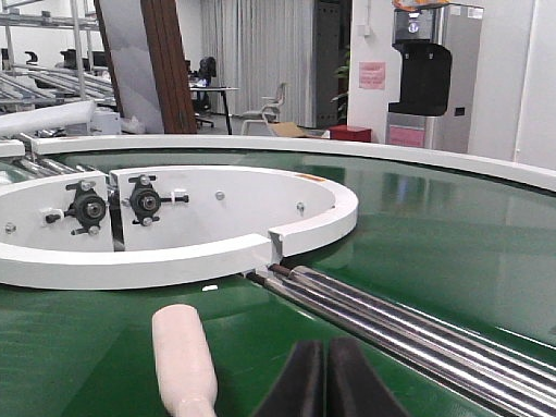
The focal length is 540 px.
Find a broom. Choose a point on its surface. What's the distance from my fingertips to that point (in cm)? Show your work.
Where the fingertips would meet: pixel (322, 376), depth ≈ 12.0 cm
Broom: pixel (186, 377), depth ≈ 35.4 cm
Ahead = object depth - fingertip depth = 35.4 - 12.0 = 23.4 cm
Right of the fingertips ≈ -8.9 cm
Down from the fingertips ≈ 5.9 cm
Straight-line distance = sqrt(ahead^2 + right^2 + down^2) = sqrt(23.4^2 + (-8.9)^2 + 5.9^2) = 25.7 cm
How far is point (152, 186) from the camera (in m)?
1.11
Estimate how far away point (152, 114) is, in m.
2.10
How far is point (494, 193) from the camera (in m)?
1.17
